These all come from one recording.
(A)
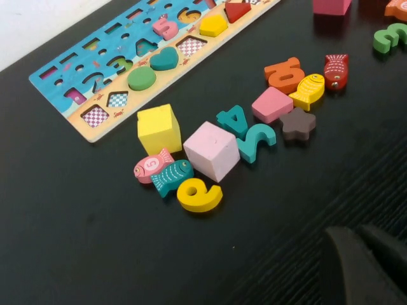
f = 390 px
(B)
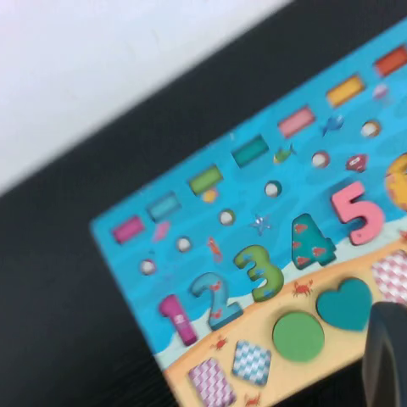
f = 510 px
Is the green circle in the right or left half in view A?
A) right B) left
B
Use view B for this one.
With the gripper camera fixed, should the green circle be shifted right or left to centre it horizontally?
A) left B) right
A
